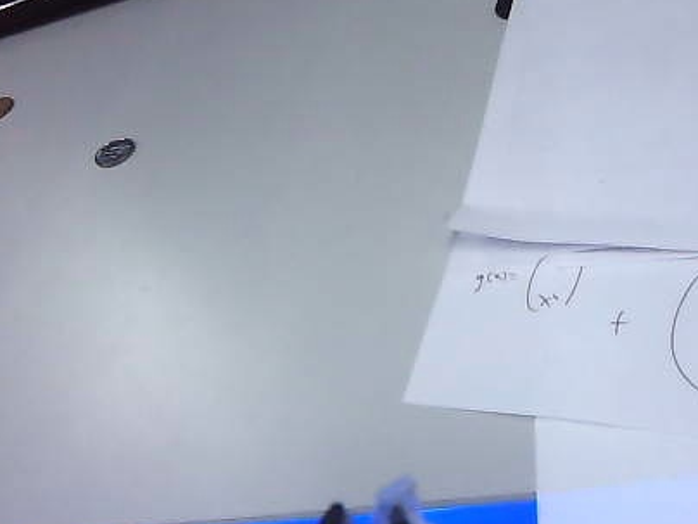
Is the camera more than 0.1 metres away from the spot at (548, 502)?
Yes
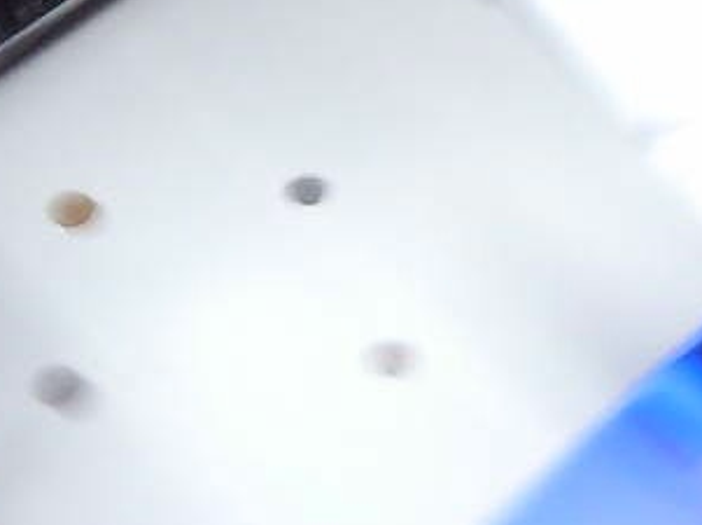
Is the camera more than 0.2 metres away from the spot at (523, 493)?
Yes
